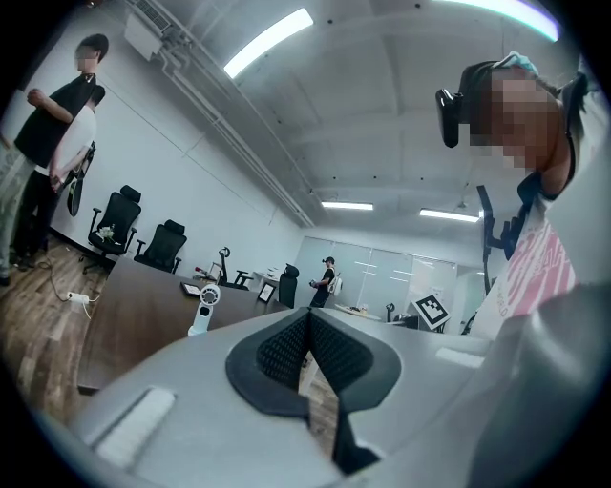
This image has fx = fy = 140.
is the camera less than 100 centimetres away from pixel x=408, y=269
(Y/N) N
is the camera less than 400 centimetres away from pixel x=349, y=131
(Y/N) Y
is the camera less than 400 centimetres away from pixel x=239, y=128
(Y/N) Y
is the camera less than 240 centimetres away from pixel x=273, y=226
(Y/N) N
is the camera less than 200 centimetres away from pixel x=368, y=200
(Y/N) N
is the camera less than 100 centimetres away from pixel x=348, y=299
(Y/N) N
